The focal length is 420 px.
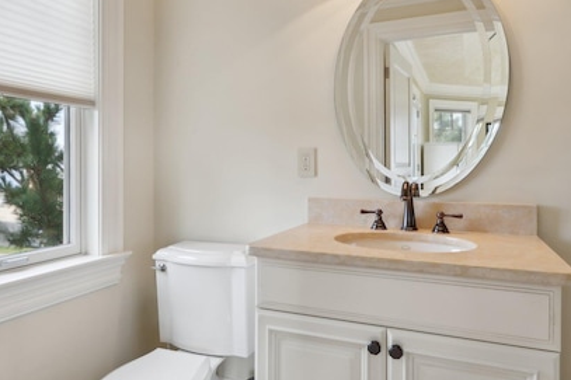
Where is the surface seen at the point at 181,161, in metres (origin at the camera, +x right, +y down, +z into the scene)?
(-0.49, -0.14, 2.02)

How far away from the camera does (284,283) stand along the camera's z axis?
1.27 meters

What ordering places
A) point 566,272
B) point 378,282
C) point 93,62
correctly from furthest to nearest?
point 93,62 → point 378,282 → point 566,272

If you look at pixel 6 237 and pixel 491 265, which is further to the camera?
pixel 6 237

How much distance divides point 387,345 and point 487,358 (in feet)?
0.79

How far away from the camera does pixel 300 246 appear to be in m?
1.27

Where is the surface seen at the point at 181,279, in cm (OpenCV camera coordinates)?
(-42, 36, 173)

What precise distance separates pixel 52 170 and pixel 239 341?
39.7 inches

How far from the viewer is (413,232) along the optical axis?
1.52m

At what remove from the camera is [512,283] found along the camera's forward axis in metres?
1.02

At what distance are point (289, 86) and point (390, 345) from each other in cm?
109

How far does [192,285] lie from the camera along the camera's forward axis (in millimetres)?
1715

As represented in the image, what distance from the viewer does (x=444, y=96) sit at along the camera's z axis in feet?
5.10

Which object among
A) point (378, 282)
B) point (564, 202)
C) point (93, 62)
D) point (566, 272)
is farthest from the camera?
point (93, 62)

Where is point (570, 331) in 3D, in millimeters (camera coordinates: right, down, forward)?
(955, 472, 1442)

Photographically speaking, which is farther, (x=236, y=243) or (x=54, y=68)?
(x=236, y=243)

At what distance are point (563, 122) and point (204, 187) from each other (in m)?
1.45

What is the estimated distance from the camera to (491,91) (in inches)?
58.1

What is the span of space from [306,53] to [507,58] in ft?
2.46

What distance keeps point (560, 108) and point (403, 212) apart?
63 centimetres

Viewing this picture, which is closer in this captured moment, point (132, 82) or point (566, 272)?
point (566, 272)

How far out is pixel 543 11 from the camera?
141 cm

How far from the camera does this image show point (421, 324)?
1115 mm
